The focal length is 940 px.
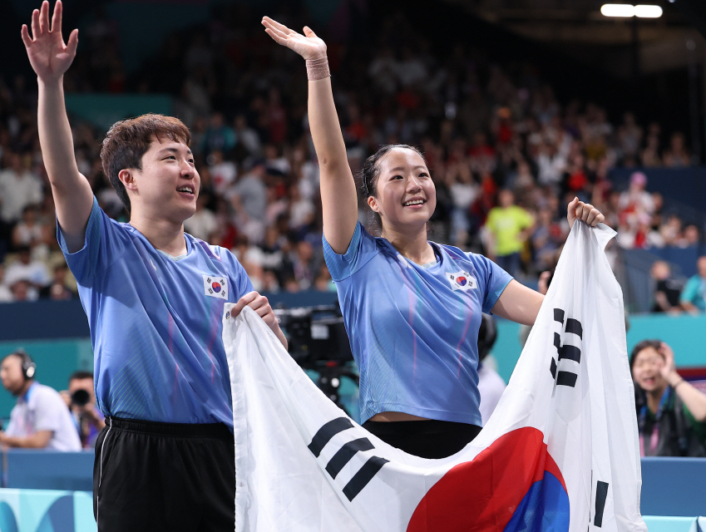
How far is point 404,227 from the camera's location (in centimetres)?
301

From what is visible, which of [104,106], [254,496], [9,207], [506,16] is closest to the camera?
[254,496]

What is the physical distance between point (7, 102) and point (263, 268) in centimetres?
504

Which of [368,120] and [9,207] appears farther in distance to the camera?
[368,120]

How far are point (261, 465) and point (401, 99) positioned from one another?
14246mm

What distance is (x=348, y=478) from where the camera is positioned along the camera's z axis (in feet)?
8.71

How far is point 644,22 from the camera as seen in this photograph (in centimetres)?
1977

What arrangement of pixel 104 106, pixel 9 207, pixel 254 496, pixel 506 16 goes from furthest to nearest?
pixel 506 16 > pixel 104 106 > pixel 9 207 > pixel 254 496

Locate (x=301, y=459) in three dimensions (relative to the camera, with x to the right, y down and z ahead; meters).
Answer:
(-0.15, 0.55, 2.66)

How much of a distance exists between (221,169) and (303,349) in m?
8.71

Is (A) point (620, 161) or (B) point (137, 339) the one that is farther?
(A) point (620, 161)

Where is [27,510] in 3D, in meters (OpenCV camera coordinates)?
(-1.61, 1.21, 4.68)

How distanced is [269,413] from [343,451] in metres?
0.24

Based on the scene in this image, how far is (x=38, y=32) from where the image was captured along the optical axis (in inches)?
95.9

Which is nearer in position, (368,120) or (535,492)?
(535,492)

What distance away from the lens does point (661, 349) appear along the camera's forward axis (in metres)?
5.04

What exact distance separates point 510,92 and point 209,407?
49.8ft

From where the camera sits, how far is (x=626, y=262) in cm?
1151

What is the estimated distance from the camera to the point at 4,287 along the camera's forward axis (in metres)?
10.6

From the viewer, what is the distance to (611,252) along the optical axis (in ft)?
36.2

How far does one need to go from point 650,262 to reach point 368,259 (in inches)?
381

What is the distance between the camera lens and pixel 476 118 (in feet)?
53.3

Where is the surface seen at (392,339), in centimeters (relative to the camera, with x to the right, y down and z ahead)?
(12, 22, 280)
